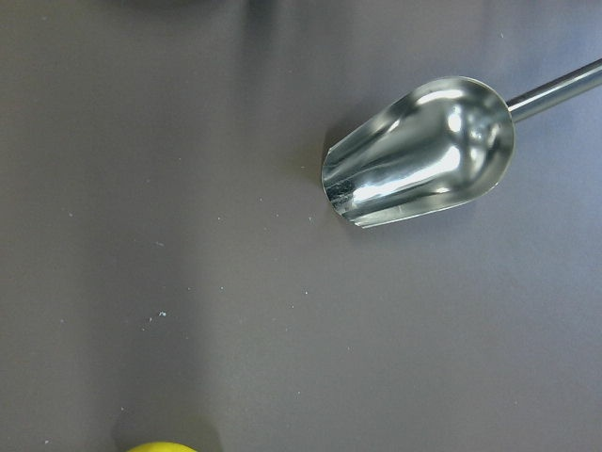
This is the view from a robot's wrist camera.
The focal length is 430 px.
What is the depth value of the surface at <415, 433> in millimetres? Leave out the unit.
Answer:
387
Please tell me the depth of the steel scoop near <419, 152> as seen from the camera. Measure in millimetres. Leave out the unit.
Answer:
340
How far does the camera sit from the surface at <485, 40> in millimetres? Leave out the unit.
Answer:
370
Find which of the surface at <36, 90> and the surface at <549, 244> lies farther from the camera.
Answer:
surface at <549, 244>
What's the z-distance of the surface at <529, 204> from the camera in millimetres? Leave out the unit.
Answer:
383
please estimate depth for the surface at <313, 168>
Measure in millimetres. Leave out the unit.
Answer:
363
